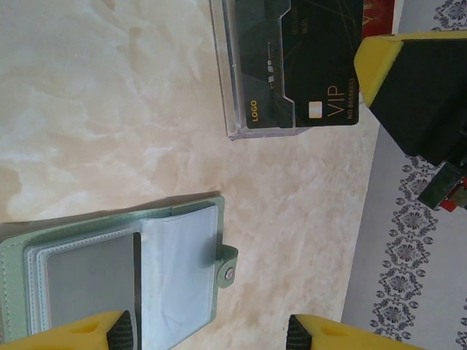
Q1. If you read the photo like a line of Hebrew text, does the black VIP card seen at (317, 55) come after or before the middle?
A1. before

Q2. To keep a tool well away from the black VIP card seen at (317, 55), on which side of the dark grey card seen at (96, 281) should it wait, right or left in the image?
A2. left

